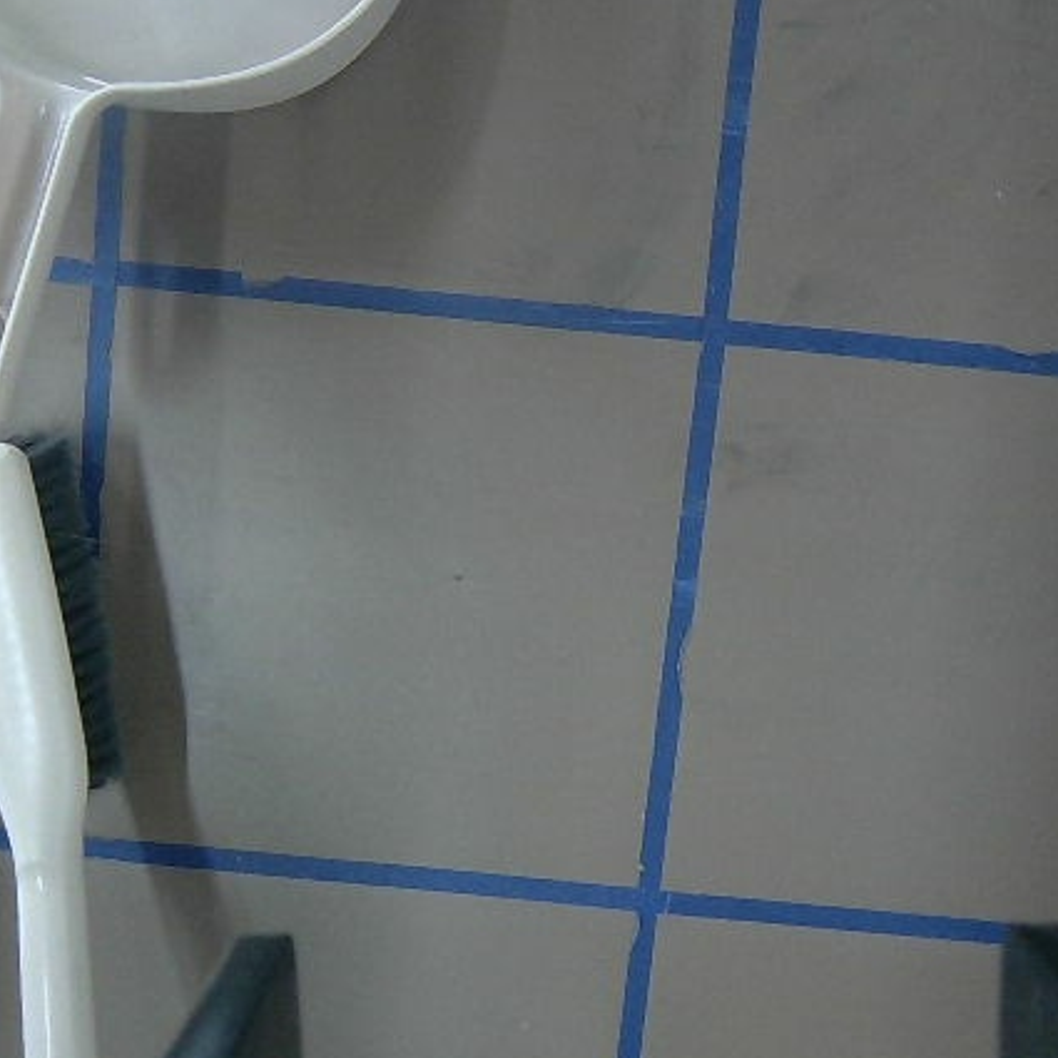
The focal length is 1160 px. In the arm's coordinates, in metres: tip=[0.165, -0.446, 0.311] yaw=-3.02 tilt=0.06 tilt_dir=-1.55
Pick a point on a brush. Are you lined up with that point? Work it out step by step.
Brush: at (8, 514)
Going straight down, the gripper lands at: (590, 647)
Gap right in the image ≈ -0.209 m
Gap up in the image ≈ 0.062 m
Image right, in the arm's axes = (cos(yaw), sin(yaw)) = (cos(-3.02), sin(-3.02)) = (-0.993, -0.121)
Image up, in the arm's axes = (-sin(yaw), cos(yaw)) = (0.121, -0.993)
Move = gap right · image right + gap up · image up = -0.209 · (-0.993, -0.121) + 0.062 · (0.121, -0.993) = (0.215, -0.036) m
New position = tip + move = (0.165, -0.446) + (0.215, -0.036) = (0.380, -0.482) m
Distance to move = √(0.215² + (-0.036)²) = 0.218 m
Lined up (within 0.02 m)? 0.218 ≥ 0.02, so no
